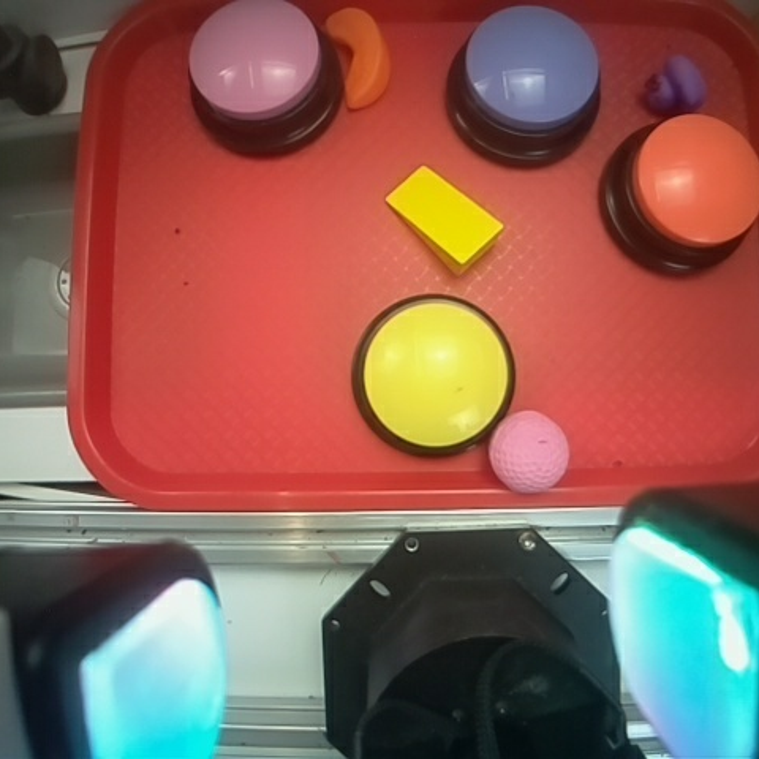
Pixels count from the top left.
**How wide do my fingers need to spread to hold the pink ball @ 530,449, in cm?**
4.2 cm

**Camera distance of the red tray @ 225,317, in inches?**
11.5 in

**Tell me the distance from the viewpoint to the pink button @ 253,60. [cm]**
26.3 cm

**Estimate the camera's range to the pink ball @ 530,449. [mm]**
259 mm

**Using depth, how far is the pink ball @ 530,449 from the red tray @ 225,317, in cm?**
18.2 cm

